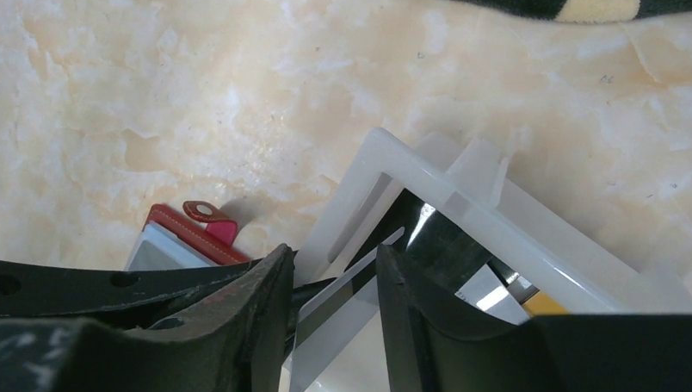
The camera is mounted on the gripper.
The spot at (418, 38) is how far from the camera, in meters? Approx. 0.22 meters.
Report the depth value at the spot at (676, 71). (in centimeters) Approx. 19 centimeters.
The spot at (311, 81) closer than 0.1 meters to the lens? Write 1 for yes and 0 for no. 0
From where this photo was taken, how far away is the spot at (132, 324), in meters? Approx. 0.14 meters.
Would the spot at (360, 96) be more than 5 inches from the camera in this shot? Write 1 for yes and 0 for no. 1
